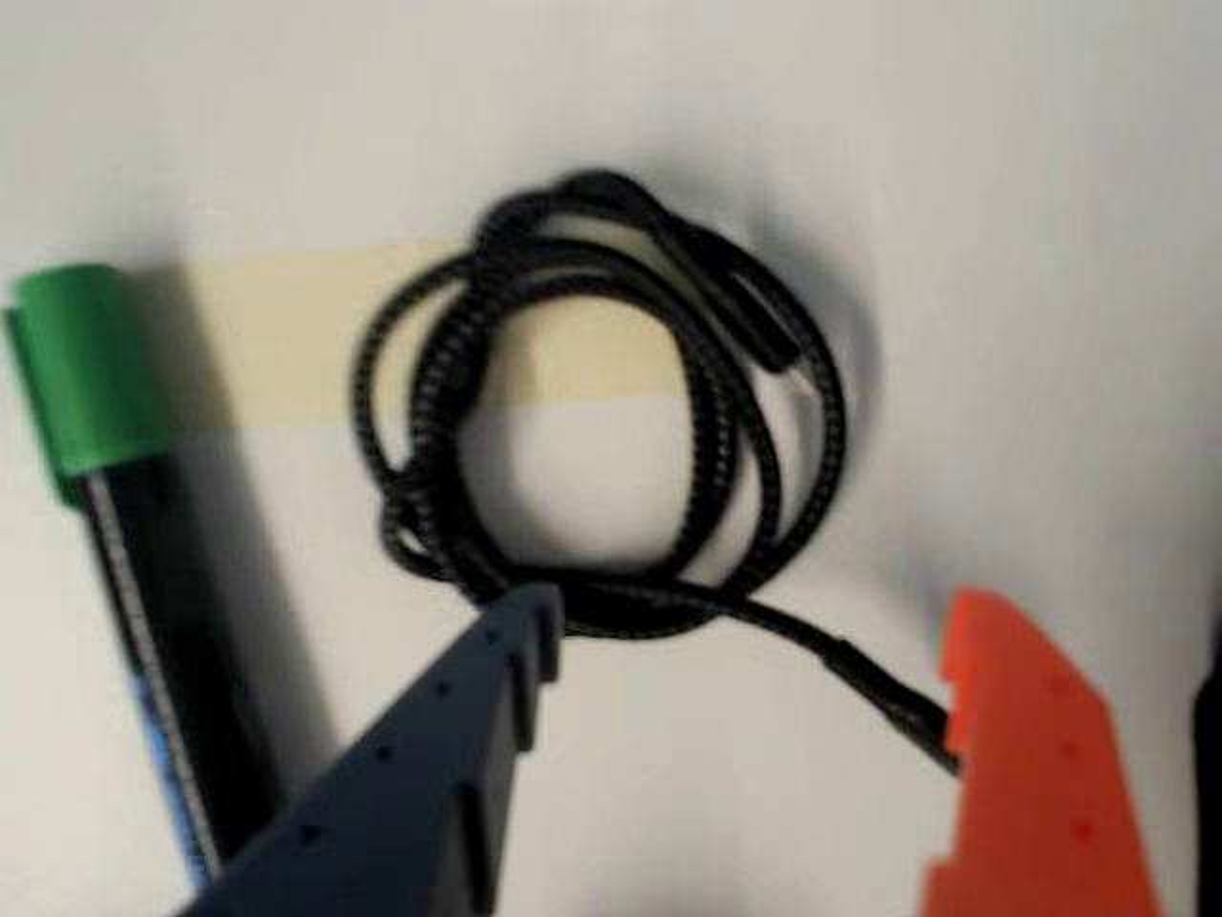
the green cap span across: 19 millimetres
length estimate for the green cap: 32 millimetres
